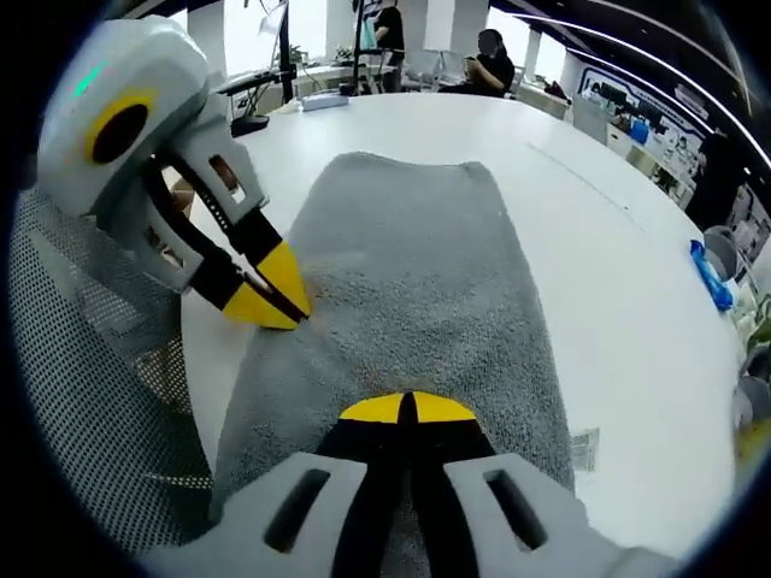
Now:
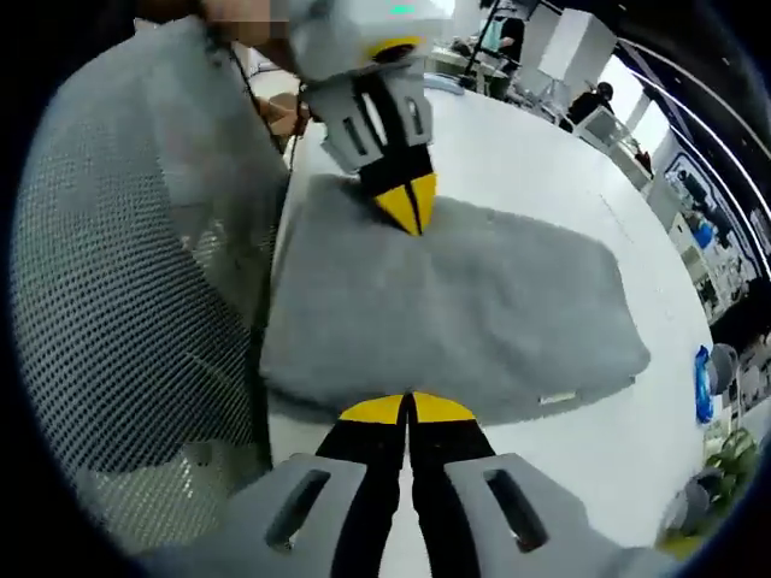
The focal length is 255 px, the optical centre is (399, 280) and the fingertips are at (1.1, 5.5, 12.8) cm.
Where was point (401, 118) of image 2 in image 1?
[210, 190]
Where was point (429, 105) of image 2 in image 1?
[244, 152]
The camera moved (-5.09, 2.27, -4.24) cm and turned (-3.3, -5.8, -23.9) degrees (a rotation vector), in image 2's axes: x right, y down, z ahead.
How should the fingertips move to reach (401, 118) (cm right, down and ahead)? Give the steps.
In image 1: (210, 190)
Lens distortion: too large to triangulate
Estimated depth ≈ 14.4 cm
Right of the camera ≈ 0.1 cm
Down from the camera ≈ -10.7 cm
From the fingertips = (right, down, depth) − fingertips = (0.1, -10.7, 14.4) − (1.1, 5.5, 12.8) = (-1.0, -16.2, 1.6) cm
Between the fingers? no
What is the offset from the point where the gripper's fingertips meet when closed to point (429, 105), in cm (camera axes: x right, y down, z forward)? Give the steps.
In image 1: (244, 152)
Lens distortion: too large to triangulate
Estimated depth ≈ 14.6 cm
Right of the camera ≈ 2.1 cm
Down from the camera ≈ -12.2 cm
From the fingertips = (right, down, depth) − fingertips = (2.1, -12.2, 14.6) − (1.1, 5.5, 12.8) = (1.0, -17.7, 1.8) cm
Between the fingers? no
